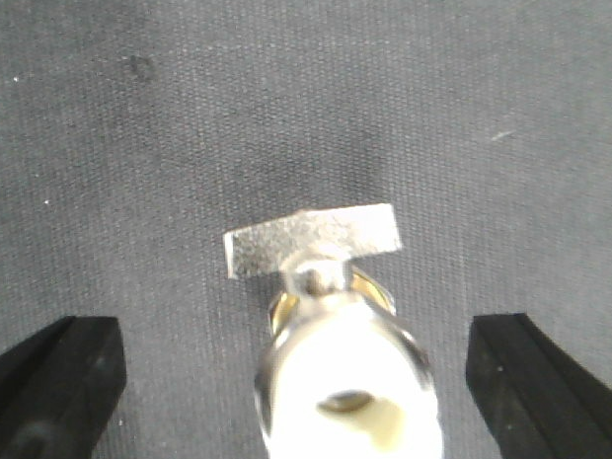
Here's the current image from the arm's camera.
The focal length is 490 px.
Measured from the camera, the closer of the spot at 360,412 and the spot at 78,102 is the spot at 360,412.
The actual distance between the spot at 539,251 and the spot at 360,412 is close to ten centimetres.
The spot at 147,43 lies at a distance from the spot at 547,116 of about fourteen centimetres.
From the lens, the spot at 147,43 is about sixteen centimetres away.
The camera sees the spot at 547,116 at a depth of seventeen centimetres.
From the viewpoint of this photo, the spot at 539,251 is eighteen centimetres away.
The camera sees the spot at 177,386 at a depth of eighteen centimetres.
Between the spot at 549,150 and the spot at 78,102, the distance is sixteen centimetres.
